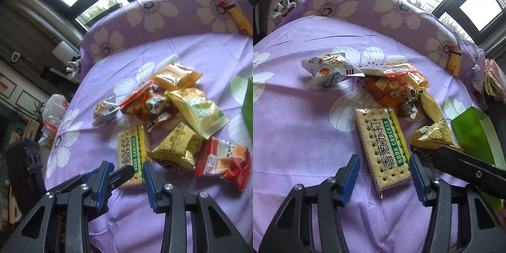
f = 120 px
**Tell me how far into the scene the point at (x=443, y=165) sits, measured from the camera.**
7 centimeters

**Tell me how far into the scene the soda cracker pack at pixel (x=382, y=140) sits, measured from the camera.**
14 centimeters

**Tell me how far into the scene the yellow bottle at pixel (x=453, y=64) sits, measured from the camera.**
45 centimeters

**Tell me how far into the scene the purple flowered cloth at pixel (x=289, y=136) sits, measured from the camera.**
11 centimeters

**Tell me how far into the scene the gold packet at pixel (x=435, y=134) sits, measured from the camera.**
15 centimeters

**Tell me how far into the scene the open green box at pixel (x=472, y=134) sits, measured from the camera.**
20 centimeters

**How distant is the soda cracker pack at pixel (x=382, y=140) from the point at (x=361, y=77)?**
12 centimeters

**the point at (x=401, y=132) or the point at (x=445, y=162) nearer to camera**
the point at (x=445, y=162)

